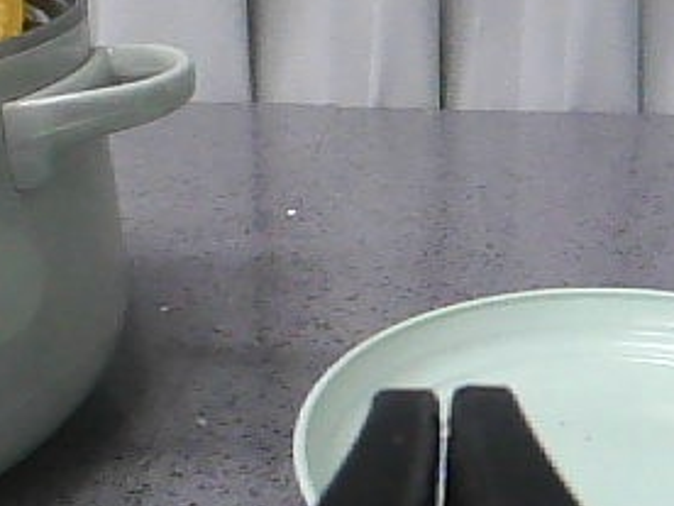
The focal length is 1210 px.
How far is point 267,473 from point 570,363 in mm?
110

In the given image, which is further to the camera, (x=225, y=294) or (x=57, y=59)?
(x=225, y=294)

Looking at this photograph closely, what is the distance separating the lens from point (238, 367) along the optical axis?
1.484 feet

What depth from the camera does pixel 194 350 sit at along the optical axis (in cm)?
46.6

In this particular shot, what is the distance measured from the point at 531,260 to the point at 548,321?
11.5cm

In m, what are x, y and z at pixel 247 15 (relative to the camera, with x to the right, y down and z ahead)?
(-0.058, -0.154, 0.790)

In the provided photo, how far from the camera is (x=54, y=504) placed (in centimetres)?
37.4

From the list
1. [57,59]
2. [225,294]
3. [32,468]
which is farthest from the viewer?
[225,294]

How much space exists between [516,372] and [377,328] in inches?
3.25

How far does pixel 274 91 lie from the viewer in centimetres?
80.9

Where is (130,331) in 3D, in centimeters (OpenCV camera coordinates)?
(-8.0, 3.0, 48.5)

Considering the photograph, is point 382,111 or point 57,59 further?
point 382,111

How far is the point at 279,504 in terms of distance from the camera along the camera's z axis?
0.369 metres

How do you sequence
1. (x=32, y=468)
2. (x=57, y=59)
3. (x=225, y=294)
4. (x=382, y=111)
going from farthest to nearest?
(x=382, y=111) > (x=225, y=294) > (x=32, y=468) > (x=57, y=59)

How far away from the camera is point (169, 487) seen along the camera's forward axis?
0.380 meters

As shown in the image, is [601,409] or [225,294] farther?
[225,294]

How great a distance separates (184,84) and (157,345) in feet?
0.486

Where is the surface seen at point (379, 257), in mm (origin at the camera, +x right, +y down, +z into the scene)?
(19, 3, 548)

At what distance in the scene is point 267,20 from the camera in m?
0.793

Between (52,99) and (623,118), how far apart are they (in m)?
0.505

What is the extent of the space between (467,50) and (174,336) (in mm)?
376

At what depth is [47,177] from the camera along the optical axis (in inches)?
13.46

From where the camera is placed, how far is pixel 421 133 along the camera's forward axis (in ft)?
2.410
